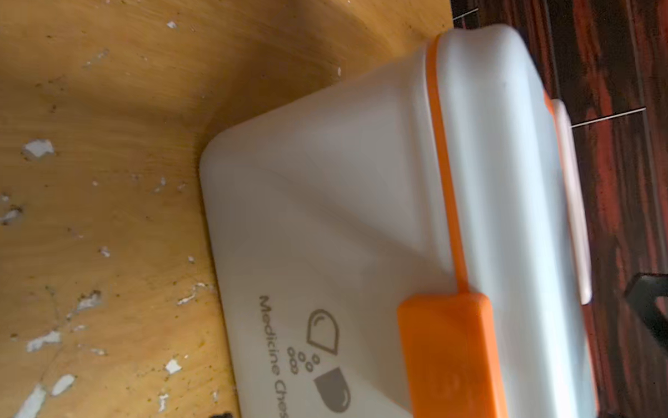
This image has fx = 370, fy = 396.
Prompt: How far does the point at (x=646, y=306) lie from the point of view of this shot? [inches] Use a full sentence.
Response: Along the camera's viewing axis, the point at (x=646, y=306) is 7.0 inches out.

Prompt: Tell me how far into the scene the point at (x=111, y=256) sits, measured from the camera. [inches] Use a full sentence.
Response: From the viewpoint of this photo, the point at (x=111, y=256) is 6.5 inches away.

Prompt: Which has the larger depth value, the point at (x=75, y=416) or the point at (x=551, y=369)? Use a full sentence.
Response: Between the point at (x=75, y=416) and the point at (x=551, y=369), the more distant from the lens is the point at (x=75, y=416).

